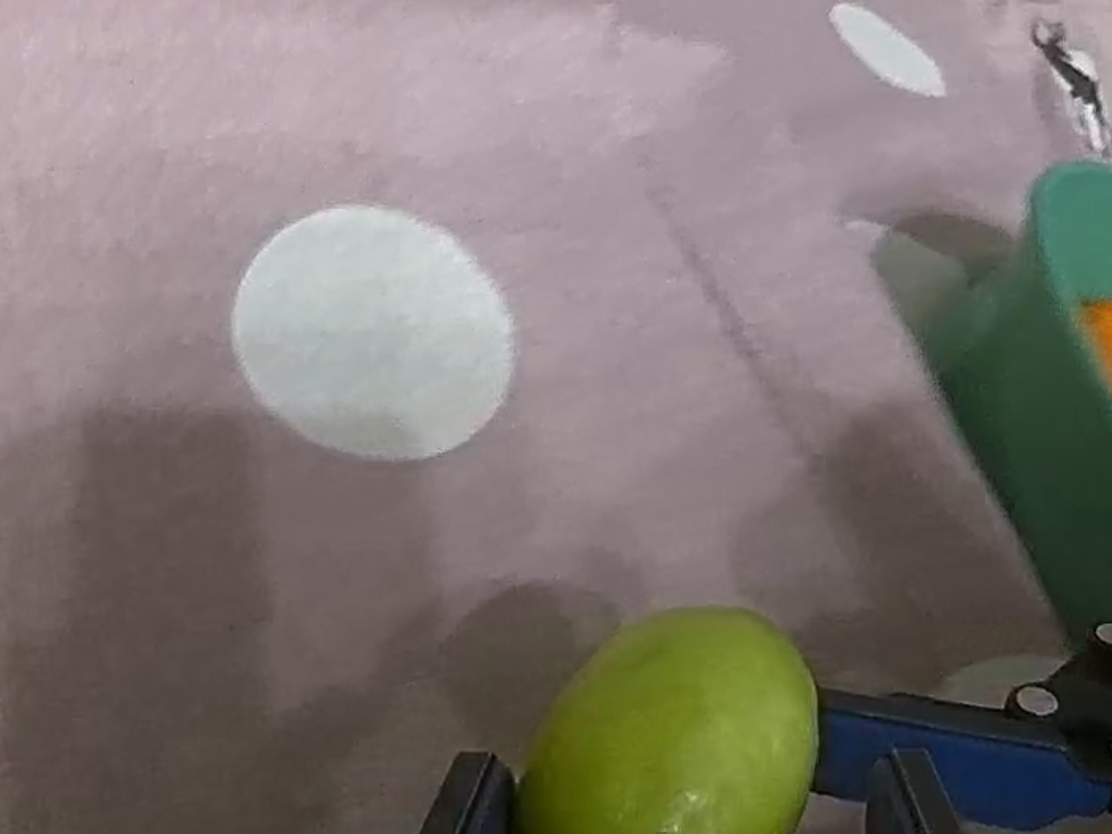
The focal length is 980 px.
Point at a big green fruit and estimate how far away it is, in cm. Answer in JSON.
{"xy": [667, 773], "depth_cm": 10.8}
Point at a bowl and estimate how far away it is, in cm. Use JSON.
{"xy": [1081, 466], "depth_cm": 21.5}
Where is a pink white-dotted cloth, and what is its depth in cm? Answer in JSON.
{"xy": [200, 59], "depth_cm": 20.1}
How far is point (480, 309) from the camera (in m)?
0.229
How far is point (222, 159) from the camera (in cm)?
20.5
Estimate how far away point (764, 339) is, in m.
0.249
